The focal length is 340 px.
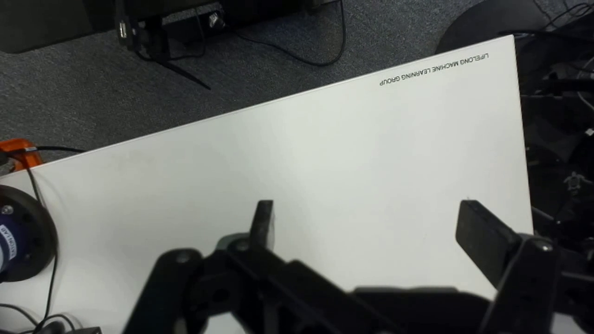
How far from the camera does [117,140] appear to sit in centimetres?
133.5

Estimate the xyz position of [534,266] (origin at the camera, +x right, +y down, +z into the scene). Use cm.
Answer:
(6.8, 2.8, 9.8)

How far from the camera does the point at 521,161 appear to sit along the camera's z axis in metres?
0.531

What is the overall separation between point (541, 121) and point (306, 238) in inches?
40.45

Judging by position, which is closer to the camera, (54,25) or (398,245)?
(54,25)

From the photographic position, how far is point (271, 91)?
1276mm

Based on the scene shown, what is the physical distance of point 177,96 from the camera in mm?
1286

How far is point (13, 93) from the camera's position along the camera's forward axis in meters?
1.271

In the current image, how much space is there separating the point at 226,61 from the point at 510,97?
0.982 m

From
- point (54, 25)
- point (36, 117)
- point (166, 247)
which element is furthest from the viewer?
point (36, 117)

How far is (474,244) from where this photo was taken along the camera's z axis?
0.471ft

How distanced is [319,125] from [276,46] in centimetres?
82.4

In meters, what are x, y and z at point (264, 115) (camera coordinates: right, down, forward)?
(-0.050, -0.077, 0.505)

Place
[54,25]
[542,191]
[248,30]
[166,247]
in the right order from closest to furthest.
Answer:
1. [54,25]
2. [166,247]
3. [542,191]
4. [248,30]

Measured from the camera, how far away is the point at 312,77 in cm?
126.4

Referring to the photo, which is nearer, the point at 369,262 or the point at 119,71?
the point at 369,262

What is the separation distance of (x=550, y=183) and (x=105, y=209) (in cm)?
120.9

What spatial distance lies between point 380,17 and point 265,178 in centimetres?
94.8

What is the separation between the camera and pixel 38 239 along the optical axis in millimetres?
521

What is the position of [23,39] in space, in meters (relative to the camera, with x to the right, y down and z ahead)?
(-0.368, -0.172, 0.458)

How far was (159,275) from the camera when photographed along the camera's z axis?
10.0 cm

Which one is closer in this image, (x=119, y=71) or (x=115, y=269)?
(x=115, y=269)

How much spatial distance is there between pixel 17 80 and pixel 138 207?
113.3 centimetres
